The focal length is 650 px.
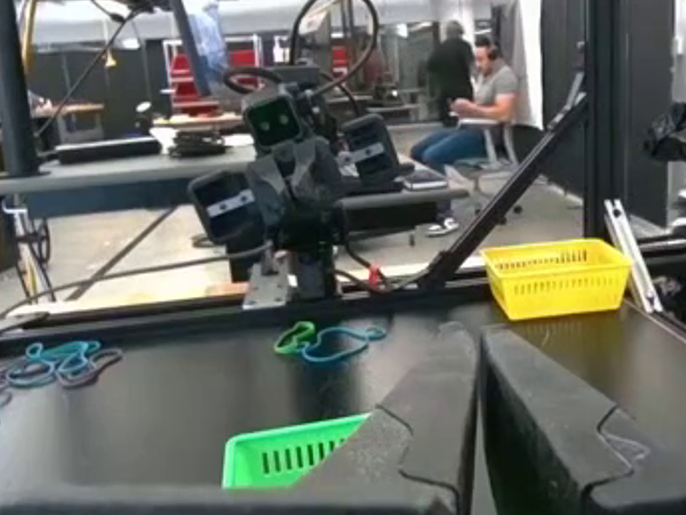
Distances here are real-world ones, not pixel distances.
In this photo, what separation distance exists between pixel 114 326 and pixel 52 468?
0.277 meters

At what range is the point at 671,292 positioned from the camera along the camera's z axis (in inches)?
31.20

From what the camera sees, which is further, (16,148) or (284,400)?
(16,148)

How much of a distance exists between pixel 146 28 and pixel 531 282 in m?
3.899

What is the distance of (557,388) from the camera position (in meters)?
0.077

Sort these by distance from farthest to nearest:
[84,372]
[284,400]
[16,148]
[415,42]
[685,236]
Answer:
[415,42] > [16,148] > [685,236] > [84,372] > [284,400]

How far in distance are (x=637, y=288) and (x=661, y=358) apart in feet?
0.484

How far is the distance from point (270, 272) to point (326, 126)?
1.085ft

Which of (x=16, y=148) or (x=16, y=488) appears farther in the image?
(x=16, y=148)

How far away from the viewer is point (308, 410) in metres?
0.562

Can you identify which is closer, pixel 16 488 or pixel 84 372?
pixel 16 488

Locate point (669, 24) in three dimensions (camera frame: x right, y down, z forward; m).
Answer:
(1.778, -1.270, 3.303)

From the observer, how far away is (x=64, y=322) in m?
0.825

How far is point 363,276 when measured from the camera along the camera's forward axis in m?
0.832

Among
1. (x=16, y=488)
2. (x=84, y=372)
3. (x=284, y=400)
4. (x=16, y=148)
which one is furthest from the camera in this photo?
(x=16, y=148)

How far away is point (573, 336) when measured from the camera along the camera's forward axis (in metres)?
0.638

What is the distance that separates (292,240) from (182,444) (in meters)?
0.293

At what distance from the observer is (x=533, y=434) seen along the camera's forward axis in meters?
0.070

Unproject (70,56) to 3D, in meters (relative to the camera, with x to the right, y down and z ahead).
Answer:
(-1.673, -1.248, 4.181)

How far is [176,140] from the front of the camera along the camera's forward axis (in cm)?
123.8

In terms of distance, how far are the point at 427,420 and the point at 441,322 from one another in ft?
2.145

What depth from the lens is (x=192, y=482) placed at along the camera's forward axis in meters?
0.482

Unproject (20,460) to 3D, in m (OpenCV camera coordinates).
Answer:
(-0.251, 0.159, 0.543)
